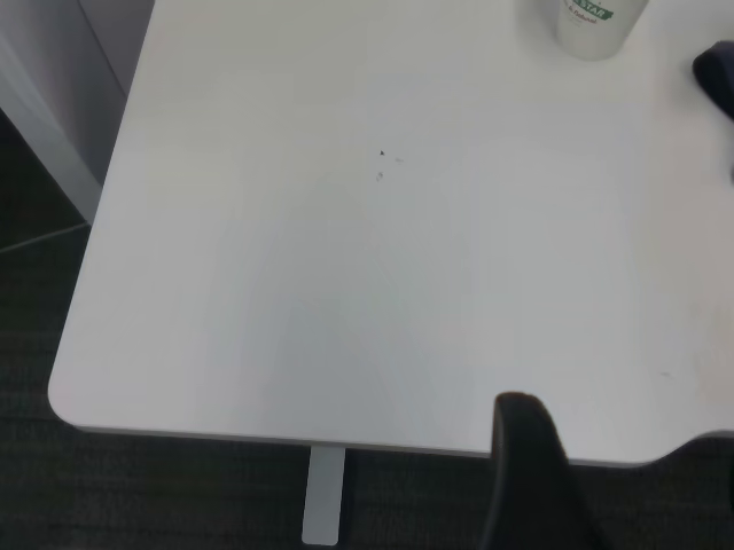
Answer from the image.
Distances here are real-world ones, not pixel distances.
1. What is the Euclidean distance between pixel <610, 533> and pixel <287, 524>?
From pixel <610, 533> to pixel <287, 524> it is 59.0 cm.
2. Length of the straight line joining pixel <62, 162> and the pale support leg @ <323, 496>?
Straight-line distance, pixel <62, 162> to the pale support leg @ <323, 496>: 88.1 cm.
